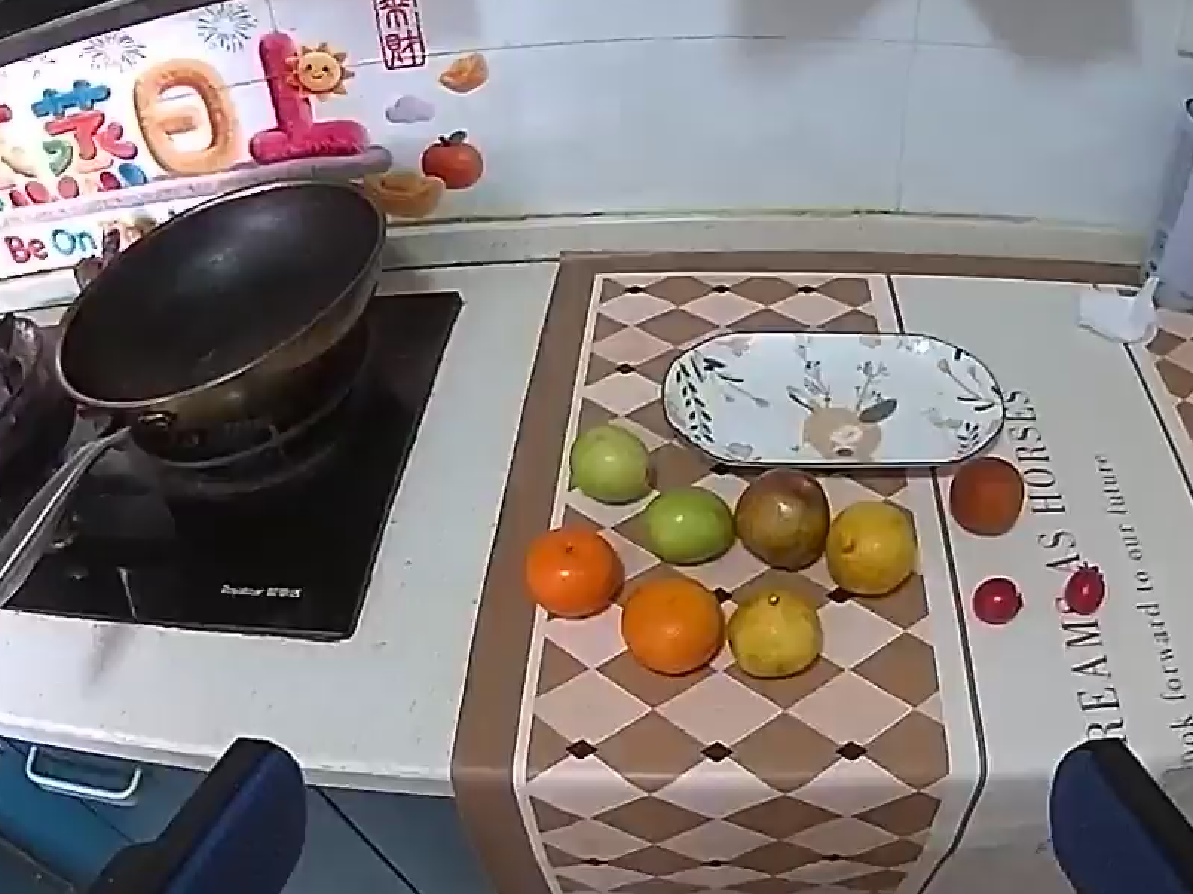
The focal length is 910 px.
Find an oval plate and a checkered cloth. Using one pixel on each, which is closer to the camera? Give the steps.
Oval plate: at (840, 400), depth ≈ 73.7 cm
Checkered cloth: at (743, 778), depth ≈ 52.5 cm
Comparison: 52.5 < 73.7
Closer: checkered cloth
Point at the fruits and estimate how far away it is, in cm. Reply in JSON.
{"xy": [688, 527], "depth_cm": 61.2}
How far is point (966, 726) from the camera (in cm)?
53.8
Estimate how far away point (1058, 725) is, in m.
0.533
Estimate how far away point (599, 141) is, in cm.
82.1
